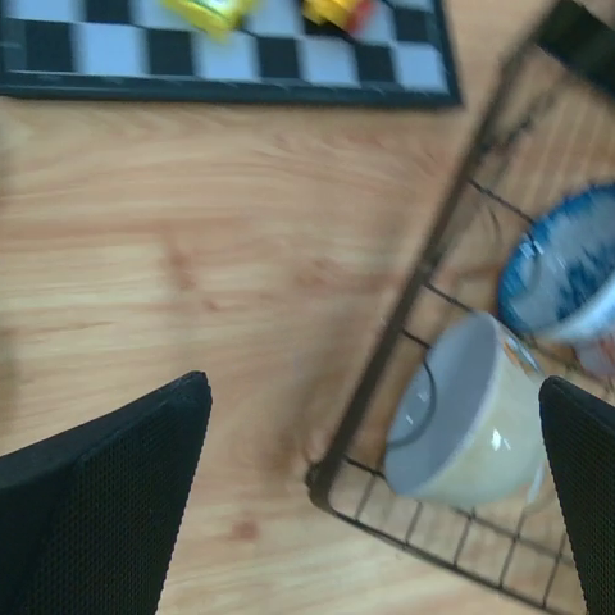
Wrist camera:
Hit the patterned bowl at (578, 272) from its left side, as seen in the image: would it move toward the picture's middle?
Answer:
No.
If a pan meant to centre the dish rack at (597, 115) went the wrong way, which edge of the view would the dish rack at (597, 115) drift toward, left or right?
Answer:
Right.
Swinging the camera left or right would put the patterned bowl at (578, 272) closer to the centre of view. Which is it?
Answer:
Right.
